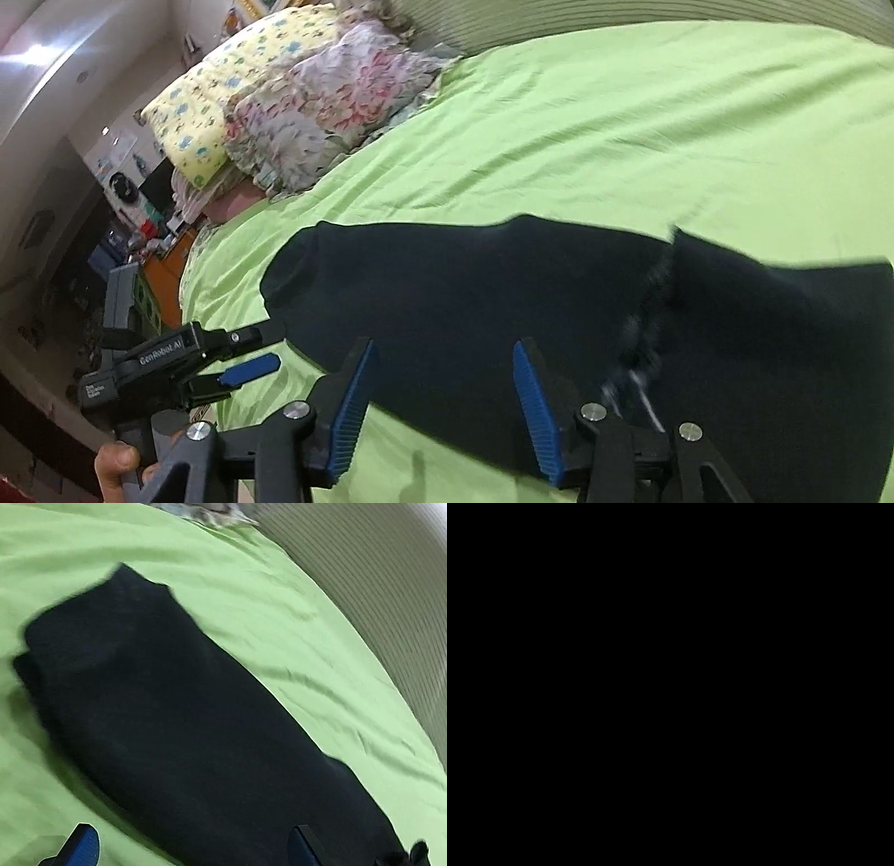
In terms of depth, which comes first from the camera: the spot at (353, 840) or the spot at (303, 588)? Format: JSON
Answer: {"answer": "spot at (353, 840)"}
is the spot at (41, 634) further away than 20 centimeters from cam
Format: JSON
Answer: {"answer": false}
Estimate depth: the spot at (396, 568). Answer in cm. Format: JSON
Answer: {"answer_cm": 49.5}
Let me know the depth of the spot at (16, 856). Answer in cm. Format: JSON
Answer: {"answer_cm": 9.5}
